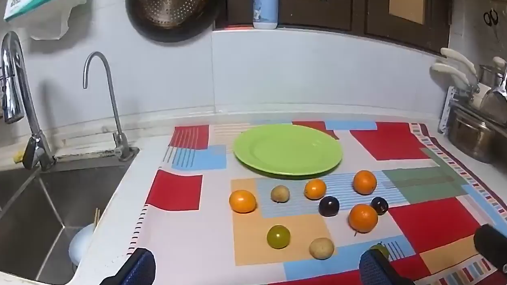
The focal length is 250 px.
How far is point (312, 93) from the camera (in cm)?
59.1
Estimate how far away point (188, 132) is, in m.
0.566
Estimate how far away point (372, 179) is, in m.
0.372
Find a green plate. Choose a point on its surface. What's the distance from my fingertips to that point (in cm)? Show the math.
Where the fingertips would meet: pixel (256, 244), depth ≈ 13.1 cm
Green plate: pixel (272, 149), depth ≈ 50.8 cm
Forward = object depth − fingertip depth = 50.8 − 13.1 = 37.7 cm
Right of the fingertips ≈ 3.2 cm
Down from the fingertips ≈ -9.8 cm
Distance = √(forward² + right² + down²) = √(37.7² + 3.2² + (-9.8)²) = 39.1 cm
